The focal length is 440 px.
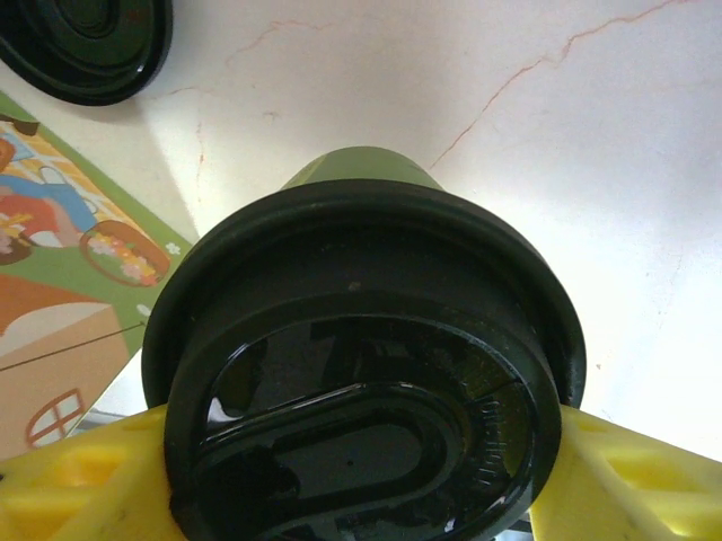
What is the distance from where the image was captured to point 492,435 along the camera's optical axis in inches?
3.15

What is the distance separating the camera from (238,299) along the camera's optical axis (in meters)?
0.07

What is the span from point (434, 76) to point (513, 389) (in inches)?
7.15

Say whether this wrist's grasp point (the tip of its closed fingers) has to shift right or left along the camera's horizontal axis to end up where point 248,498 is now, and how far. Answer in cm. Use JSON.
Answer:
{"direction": "left", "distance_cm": 2.2}

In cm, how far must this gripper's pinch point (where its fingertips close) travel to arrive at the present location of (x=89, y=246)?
17.0

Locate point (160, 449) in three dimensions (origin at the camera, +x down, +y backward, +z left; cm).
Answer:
(3.0, -7.5, 3.4)

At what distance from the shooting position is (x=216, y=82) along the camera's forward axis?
0.718ft

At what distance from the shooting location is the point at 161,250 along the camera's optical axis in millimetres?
237

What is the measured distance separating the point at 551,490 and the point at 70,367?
15.5 cm

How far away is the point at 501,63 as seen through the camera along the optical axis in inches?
8.36

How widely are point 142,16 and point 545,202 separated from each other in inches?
8.59

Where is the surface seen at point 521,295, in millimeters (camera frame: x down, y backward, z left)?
(5, -85, -31)

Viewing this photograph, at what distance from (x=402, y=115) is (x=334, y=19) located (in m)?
0.05

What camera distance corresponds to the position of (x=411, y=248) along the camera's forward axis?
7.4cm

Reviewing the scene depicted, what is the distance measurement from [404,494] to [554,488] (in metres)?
0.03

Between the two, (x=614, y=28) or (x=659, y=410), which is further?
(x=659, y=410)

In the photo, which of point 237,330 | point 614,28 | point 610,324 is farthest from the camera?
point 610,324

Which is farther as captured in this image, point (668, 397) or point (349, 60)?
point (668, 397)

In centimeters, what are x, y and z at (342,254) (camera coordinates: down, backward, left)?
(-0.3, -7.2, 0.3)

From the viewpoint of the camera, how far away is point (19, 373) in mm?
140

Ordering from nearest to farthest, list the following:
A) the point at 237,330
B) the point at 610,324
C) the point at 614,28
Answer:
1. the point at 237,330
2. the point at 614,28
3. the point at 610,324

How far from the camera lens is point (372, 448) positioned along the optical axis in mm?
80

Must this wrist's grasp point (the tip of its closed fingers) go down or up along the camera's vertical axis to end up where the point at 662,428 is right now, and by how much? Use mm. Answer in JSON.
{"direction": "down", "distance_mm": 77}

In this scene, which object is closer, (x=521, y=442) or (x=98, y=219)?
(x=521, y=442)

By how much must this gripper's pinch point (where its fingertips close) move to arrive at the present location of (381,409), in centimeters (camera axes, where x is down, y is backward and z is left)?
(-1.0, 1.8, -0.3)

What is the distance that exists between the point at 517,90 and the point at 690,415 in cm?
25.4

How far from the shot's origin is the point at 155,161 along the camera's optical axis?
23.6cm
